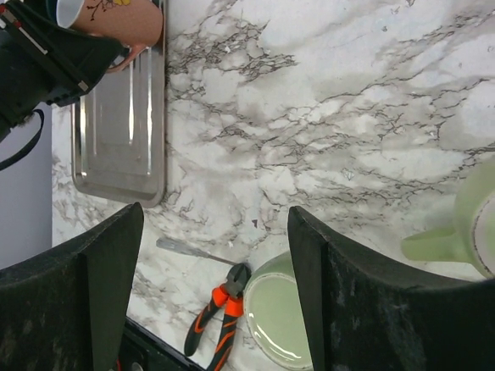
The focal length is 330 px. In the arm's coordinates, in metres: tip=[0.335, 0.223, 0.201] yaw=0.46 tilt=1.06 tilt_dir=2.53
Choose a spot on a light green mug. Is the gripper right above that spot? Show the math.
Light green mug: at (467, 241)
Going straight down, the gripper lands at: (358, 190)
Error right in the image ~ 0.086 m
Error up in the image ~ -0.017 m
Image right, in the arm's axes = (cos(yaw), sin(yaw)) = (cos(0.46), sin(0.46)) = (0.896, 0.444)
Image up, in the arm's axes = (-sin(yaw), cos(yaw)) = (-0.444, 0.896)
Move = error right * image right + error up * image up = 0.086 * (0.896, 0.444) + (-0.017) * (-0.444, 0.896) = (0.085, 0.023) m
New position = tip + move = (0.335, 0.223) + (0.085, 0.023) = (0.420, 0.246) m
Distance to move = sqrt(0.085**2 + 0.023**2) = 0.088 m
Lined up (within 0.02 m)? 0.088 >= 0.02, so no
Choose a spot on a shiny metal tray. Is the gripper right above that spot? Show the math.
Shiny metal tray: at (117, 120)
Going straight down, the gripper lands at: (358, 190)
Error right in the image ~ -0.369 m
Error up in the image ~ 0.100 m
Image right, in the arm's axes = (cos(yaw), sin(yaw)) = (cos(0.46), sin(0.46)) = (0.896, 0.444)
Image up, in the arm's axes = (-sin(yaw), cos(yaw)) = (-0.444, 0.896)
Move = error right * image right + error up * image up = -0.369 * (0.896, 0.444) + 0.100 * (-0.444, 0.896) = (-0.375, -0.074) m
New position = tip + move = (0.335, 0.223) + (-0.375, -0.074) = (-0.040, 0.149) m
Distance to move = sqrt((-0.375)**2 + (-0.074)**2) = 0.382 m
Lined up (within 0.02 m)? 0.382 >= 0.02, so no
